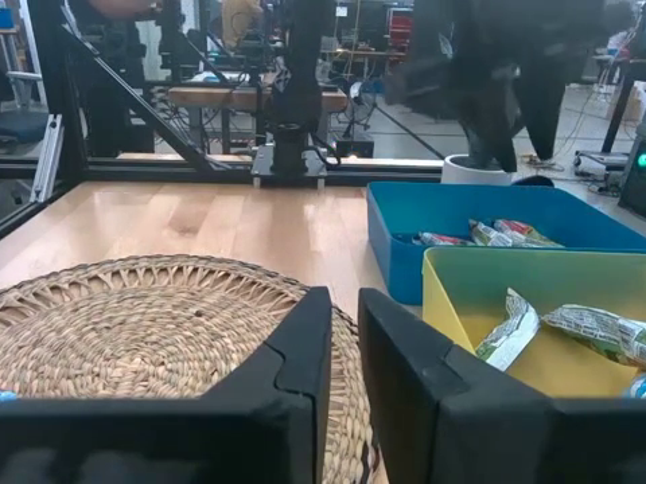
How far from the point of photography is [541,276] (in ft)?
1.311

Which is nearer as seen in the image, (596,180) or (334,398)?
(334,398)

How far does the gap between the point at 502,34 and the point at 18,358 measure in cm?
44.9

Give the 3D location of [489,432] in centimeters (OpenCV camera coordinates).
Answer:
(1.8, 2.1, 4.8)

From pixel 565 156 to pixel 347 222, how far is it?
181.40 inches

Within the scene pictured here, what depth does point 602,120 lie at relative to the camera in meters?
4.625

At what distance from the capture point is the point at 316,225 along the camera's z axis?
23.47 inches

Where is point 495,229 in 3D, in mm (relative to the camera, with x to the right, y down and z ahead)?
(213, -16, 542)

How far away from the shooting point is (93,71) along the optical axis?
67.0cm

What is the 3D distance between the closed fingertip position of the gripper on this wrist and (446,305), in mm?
223

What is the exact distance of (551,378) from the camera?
1.136ft

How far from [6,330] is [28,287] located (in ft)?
0.205

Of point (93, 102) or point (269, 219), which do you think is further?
point (93, 102)

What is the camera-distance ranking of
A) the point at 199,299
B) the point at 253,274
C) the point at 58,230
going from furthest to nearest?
the point at 58,230
the point at 253,274
the point at 199,299

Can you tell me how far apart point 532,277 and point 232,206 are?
16.58 inches

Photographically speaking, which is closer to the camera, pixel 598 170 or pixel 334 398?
pixel 334 398

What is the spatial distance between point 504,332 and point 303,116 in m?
0.464

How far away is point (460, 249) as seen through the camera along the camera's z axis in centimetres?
38.5

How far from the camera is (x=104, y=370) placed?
0.314 m

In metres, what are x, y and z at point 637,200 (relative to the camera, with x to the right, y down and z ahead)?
(2.360, -0.308, 3.311)

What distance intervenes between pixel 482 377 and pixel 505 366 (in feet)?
0.964

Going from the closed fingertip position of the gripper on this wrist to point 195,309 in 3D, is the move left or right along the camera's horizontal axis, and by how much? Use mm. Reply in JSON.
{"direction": "left", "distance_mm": 123}

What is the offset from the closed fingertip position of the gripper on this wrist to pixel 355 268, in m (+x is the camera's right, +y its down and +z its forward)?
(0.031, 0.012, 0.386)

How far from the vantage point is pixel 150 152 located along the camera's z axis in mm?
825

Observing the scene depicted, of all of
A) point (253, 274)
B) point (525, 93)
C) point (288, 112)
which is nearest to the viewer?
point (525, 93)

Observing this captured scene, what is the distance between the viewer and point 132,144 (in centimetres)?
79.5

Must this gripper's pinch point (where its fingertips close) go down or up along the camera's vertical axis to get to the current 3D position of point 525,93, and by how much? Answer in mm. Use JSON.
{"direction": "up", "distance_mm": 139}
